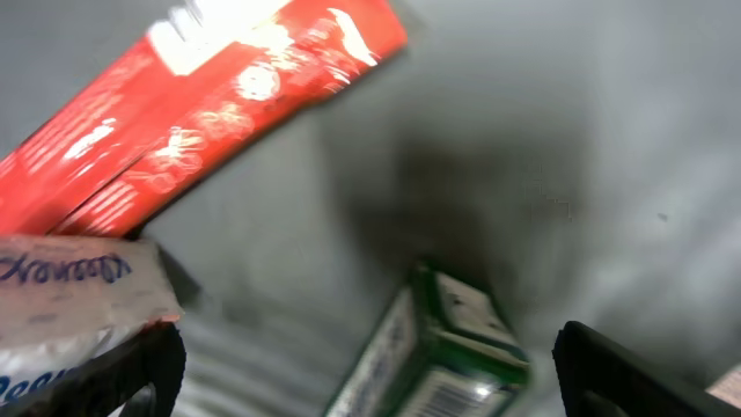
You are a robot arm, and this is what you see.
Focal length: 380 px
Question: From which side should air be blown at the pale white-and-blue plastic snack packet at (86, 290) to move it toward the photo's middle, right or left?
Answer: left

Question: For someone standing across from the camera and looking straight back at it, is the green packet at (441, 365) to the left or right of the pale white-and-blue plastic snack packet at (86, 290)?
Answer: left

